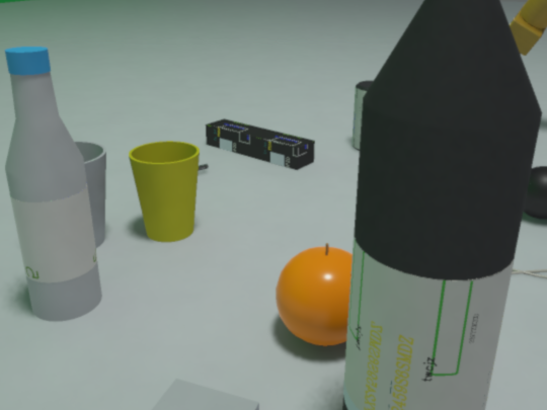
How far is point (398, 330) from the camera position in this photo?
0.930 ft

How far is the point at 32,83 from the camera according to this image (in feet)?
1.367

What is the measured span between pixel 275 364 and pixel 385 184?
0.229 metres

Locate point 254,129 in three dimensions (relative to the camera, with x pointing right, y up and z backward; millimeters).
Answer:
(-31, 126, -890)

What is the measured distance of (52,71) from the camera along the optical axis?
1498mm

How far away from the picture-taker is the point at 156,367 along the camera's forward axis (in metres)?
0.435

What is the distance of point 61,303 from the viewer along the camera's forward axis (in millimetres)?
482

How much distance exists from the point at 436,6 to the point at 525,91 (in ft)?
0.185

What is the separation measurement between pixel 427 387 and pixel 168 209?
374 millimetres

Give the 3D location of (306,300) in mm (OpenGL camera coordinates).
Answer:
(26, -73, -420)

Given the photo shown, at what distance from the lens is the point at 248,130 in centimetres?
88.5

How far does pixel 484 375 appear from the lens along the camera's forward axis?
300mm

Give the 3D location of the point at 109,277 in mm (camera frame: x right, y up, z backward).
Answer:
(-163, -72, -552)

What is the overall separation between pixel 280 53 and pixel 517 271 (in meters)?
1.418

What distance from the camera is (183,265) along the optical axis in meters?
0.573

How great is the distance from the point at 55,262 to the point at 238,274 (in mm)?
175

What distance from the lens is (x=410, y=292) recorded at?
271 mm
